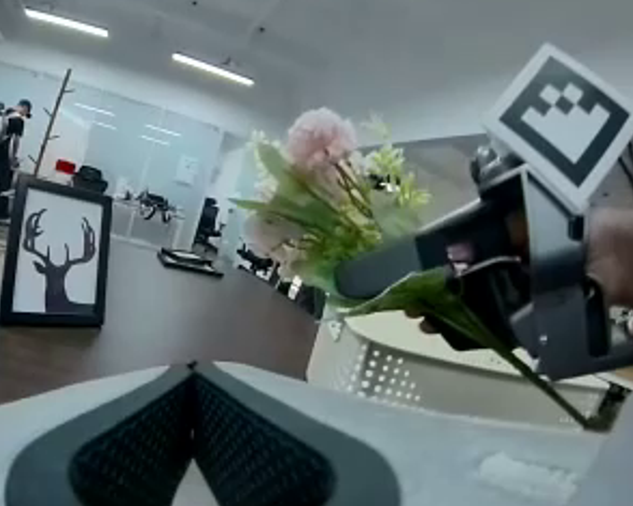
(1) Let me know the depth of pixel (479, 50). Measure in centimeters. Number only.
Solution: 275
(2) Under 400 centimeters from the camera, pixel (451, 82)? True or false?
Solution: True.
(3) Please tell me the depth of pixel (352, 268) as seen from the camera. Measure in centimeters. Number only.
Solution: 23
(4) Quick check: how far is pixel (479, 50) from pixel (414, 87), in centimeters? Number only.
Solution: 79
